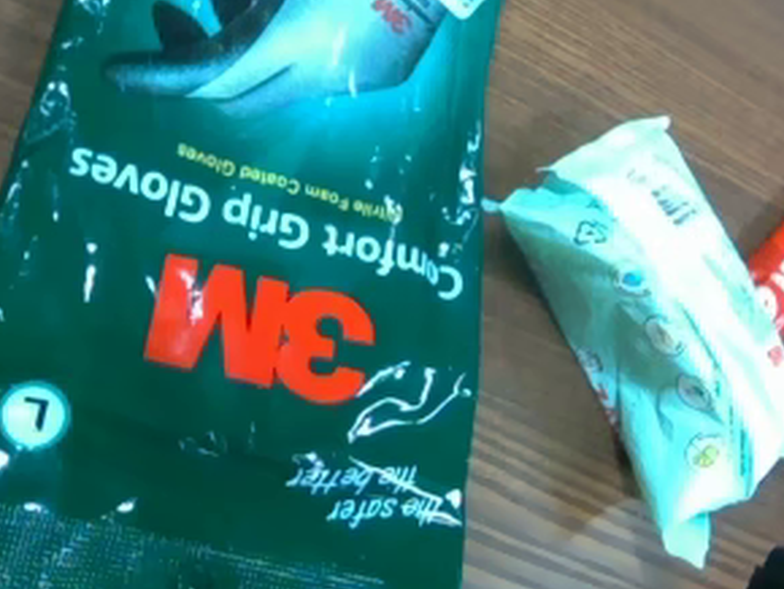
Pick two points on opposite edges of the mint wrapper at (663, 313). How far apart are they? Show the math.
Actual size ≈ 11.2 cm
Edge pixels: (578, 150), (756, 493)
Size in the image = √((756 - 578)² + (493 - 150)²) = 386 px
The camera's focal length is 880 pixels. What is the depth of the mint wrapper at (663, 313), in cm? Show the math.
Distance = focal length · actual size / size in the image = 880 · 11.2 / 386 = 25.5 cm
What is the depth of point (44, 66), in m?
0.23
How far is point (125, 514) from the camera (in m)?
0.21
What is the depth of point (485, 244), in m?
0.28
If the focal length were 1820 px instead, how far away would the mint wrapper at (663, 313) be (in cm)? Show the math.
Distance = focal length · actual size / size in the image = 1820 · 11.2 / 386 = 52.8 cm
